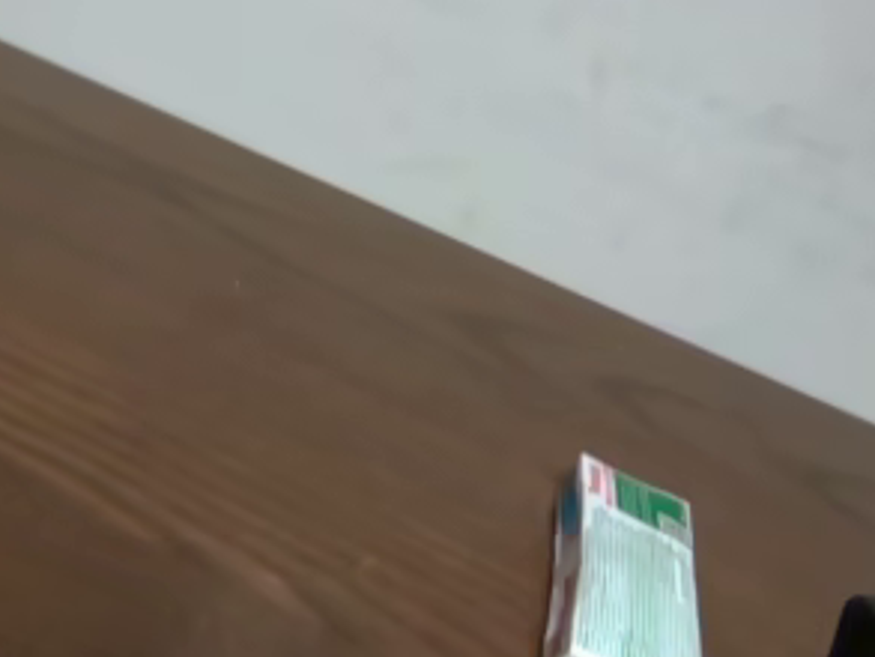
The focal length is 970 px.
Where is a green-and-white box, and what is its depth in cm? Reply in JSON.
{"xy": [625, 631], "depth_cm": 32.5}
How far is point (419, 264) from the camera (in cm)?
58.7
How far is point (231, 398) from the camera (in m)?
0.416
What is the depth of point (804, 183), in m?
0.559
